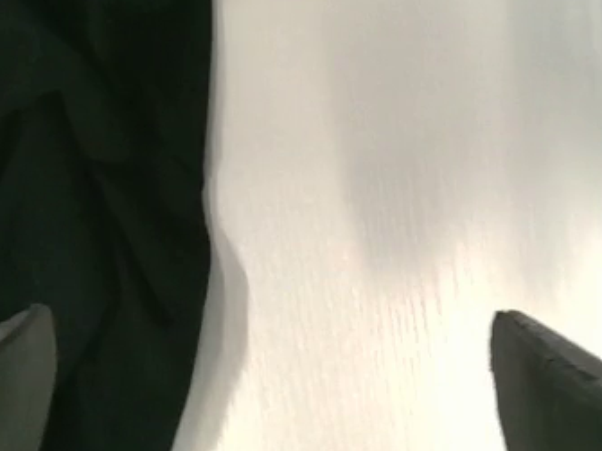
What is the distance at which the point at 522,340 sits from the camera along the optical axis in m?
0.129

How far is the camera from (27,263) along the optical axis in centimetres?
30.3

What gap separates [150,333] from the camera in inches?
11.49

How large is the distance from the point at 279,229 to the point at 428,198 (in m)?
0.053

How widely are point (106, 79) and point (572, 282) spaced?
17.3 centimetres

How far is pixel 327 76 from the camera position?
25.6 cm

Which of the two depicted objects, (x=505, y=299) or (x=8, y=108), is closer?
(x=505, y=299)

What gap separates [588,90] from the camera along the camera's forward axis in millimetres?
231

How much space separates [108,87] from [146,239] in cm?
5.7

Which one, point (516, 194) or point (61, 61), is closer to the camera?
point (516, 194)

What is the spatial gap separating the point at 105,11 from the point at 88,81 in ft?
0.087

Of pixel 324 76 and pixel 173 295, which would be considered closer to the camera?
pixel 324 76

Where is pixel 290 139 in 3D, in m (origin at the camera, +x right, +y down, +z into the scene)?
(-0.004, -0.029, 0.264)

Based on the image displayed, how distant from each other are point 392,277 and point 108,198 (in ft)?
0.362

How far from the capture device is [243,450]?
0.286 m

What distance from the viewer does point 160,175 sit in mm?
282

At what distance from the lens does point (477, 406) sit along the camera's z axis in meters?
0.255

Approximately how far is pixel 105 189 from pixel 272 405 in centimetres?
10.1

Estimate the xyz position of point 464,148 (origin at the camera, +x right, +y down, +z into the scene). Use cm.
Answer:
(5.1, -2.4, 24.5)

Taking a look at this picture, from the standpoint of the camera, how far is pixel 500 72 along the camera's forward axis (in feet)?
0.782

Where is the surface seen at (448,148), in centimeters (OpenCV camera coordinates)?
(4.7, -2.4, 24.7)
